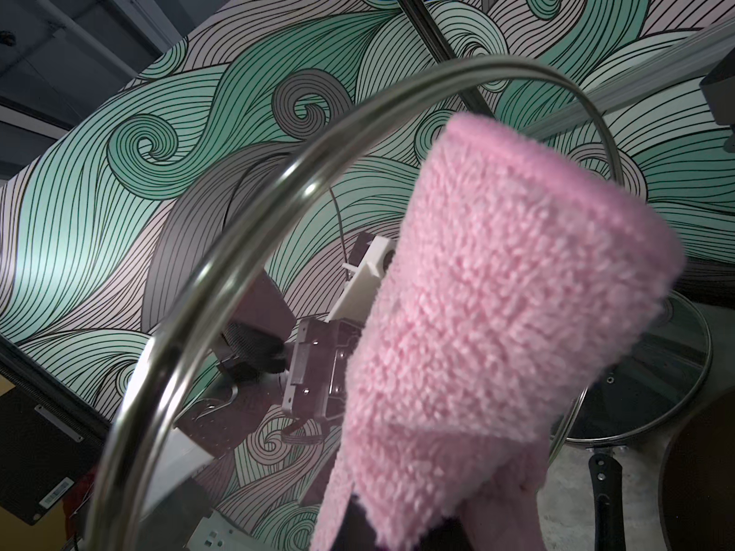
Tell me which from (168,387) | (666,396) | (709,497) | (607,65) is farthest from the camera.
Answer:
(607,65)

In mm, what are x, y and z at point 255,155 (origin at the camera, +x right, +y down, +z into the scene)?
(-230, -235, 671)

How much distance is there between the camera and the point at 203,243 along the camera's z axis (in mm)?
684

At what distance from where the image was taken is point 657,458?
0.386 metres

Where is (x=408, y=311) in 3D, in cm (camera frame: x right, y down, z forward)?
(0.9, 0.7, 6.6)

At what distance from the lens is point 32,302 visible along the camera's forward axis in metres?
0.659

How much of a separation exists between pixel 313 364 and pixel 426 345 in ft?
0.557

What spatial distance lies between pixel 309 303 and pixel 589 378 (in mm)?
685

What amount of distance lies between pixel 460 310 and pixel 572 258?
2.2 cm

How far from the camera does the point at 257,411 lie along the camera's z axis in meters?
0.303

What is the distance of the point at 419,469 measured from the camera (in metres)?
0.061

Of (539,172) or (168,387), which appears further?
(168,387)

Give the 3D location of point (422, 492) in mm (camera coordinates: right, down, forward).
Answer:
(11, 40, 60)

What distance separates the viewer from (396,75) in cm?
68.2

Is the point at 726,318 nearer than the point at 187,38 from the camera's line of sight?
Yes

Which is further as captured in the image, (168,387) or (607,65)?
(607,65)

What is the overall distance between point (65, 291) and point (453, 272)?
33.56 inches

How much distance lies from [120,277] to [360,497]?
30.82 inches

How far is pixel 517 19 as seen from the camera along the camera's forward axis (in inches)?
19.42

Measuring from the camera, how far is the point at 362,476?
6.6cm

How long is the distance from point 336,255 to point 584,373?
0.669 meters

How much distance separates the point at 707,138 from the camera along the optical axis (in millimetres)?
378

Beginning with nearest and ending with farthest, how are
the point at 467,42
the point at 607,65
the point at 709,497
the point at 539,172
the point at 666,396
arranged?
the point at 539,172, the point at 709,497, the point at 666,396, the point at 607,65, the point at 467,42
